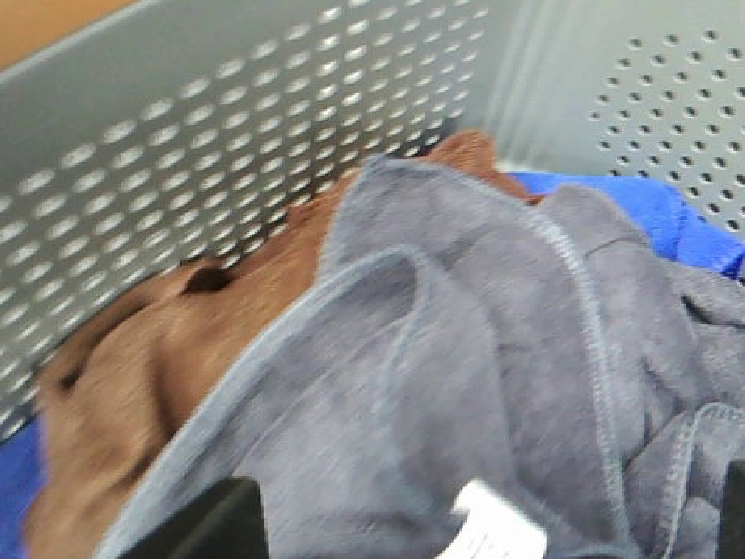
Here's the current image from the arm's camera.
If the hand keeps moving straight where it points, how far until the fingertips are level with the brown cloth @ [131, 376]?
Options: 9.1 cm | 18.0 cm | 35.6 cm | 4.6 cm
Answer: 9.1 cm
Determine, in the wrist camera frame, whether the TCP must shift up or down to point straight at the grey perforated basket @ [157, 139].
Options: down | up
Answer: up
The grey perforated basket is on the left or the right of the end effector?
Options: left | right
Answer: left
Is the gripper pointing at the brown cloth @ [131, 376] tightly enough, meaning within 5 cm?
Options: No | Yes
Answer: No
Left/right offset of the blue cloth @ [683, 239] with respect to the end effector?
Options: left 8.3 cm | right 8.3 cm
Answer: right 8.3 cm
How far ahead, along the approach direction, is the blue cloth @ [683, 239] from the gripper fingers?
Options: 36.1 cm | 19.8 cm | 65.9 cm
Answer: 19.8 cm
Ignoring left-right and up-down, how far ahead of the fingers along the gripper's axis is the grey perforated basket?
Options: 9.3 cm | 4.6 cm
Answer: 9.3 cm
